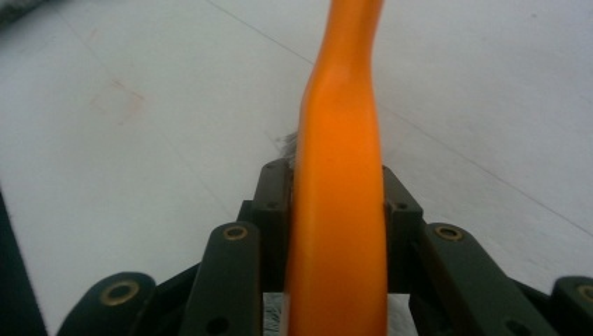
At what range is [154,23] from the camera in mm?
239

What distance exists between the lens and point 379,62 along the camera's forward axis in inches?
6.47

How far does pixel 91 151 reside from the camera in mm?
200

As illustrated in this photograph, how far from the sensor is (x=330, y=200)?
0.253ft

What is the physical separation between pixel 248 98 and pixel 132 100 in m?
0.090

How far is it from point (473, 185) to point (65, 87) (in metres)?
0.288

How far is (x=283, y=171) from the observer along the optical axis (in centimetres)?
9.8

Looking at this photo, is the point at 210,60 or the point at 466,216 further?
the point at 210,60

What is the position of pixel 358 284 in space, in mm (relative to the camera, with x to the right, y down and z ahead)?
(14, 27, 69)

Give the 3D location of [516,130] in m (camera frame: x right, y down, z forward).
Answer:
(0.096, -0.016, 0.131)

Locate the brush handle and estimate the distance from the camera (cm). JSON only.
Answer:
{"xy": [343, 210], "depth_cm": 7.6}

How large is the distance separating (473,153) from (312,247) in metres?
0.098

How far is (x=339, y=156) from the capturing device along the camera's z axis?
0.269 feet

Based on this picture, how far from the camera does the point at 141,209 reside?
6.69 inches

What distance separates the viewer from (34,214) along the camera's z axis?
0.629 feet

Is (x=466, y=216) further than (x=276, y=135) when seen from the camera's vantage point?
No

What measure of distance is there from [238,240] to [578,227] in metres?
0.125

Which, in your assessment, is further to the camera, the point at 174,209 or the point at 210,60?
the point at 210,60
